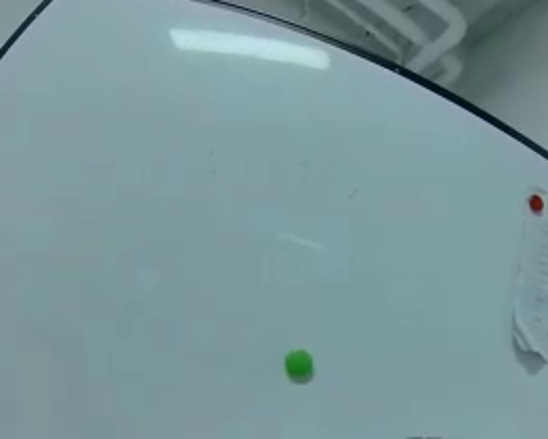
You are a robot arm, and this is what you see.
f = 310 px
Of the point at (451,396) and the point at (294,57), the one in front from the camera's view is the point at (451,396).
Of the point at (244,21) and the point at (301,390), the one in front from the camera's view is the point at (301,390).
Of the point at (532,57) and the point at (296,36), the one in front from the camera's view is the point at (296,36).
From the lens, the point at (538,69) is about 1.107 m away.
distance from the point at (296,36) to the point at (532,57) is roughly 1.501 m
